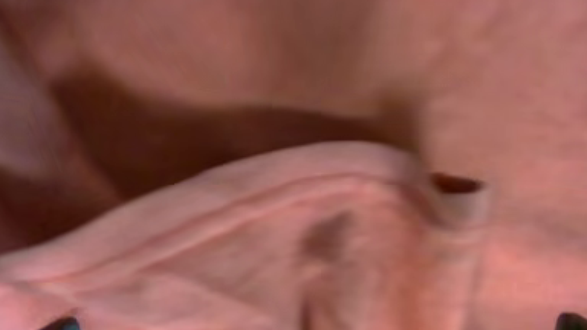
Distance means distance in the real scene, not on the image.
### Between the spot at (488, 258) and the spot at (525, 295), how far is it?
Approx. 2.1 centimetres.

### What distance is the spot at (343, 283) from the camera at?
Approx. 13.3 centimetres.

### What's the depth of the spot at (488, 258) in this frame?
Approx. 14.8 centimetres.

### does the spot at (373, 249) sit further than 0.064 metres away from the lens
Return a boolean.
True

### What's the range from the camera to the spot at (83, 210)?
Approx. 12.2 centimetres.

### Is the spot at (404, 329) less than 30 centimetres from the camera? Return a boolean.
True

